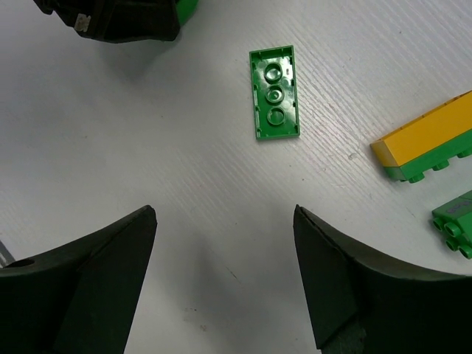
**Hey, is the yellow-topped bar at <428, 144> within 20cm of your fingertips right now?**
Yes

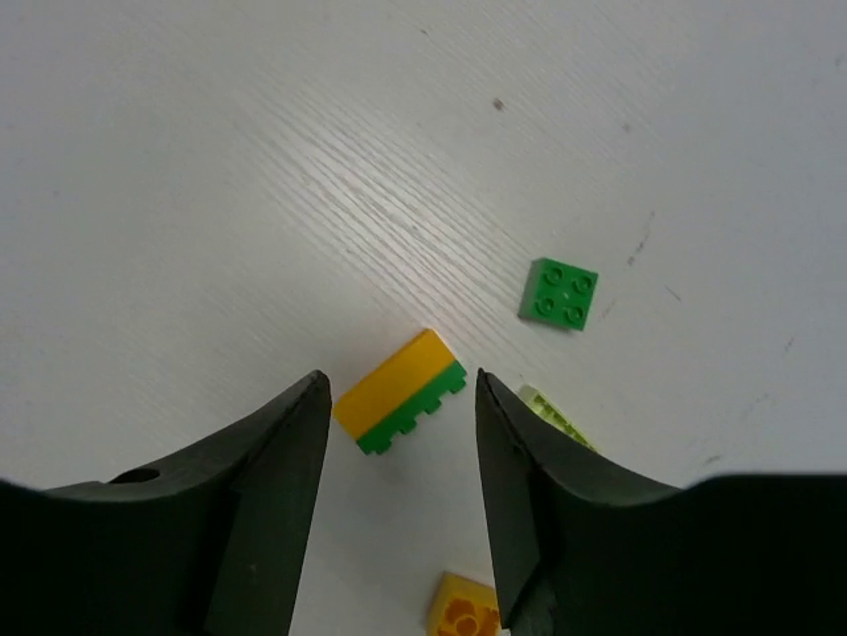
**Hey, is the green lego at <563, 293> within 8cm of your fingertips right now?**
No

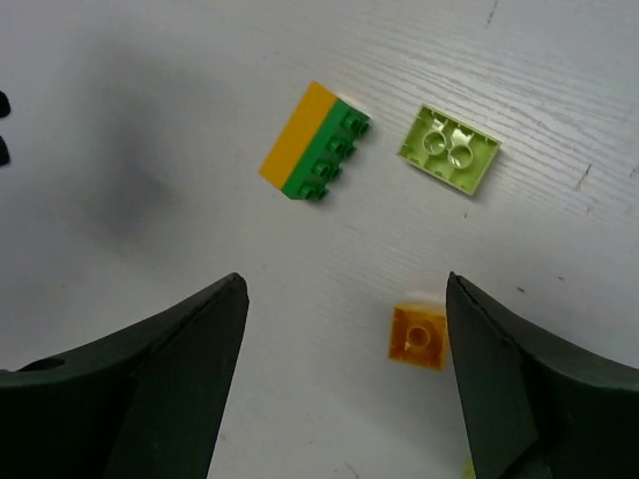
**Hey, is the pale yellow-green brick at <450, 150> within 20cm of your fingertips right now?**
Yes

